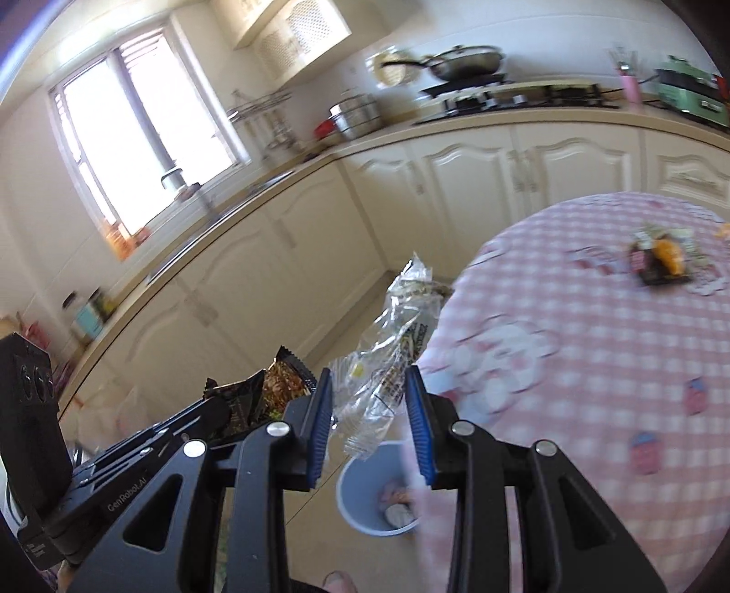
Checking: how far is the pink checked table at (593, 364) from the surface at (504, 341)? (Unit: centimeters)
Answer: Around 7.8 centimeters
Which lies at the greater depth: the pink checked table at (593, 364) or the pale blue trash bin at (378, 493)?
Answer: The pale blue trash bin
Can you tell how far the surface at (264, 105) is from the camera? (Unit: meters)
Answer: Around 1.334 meters
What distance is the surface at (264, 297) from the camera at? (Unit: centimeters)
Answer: Around 107.1 centimeters
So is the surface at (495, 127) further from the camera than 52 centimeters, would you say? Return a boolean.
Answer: True
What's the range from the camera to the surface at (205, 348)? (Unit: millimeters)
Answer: Around 927 millimeters
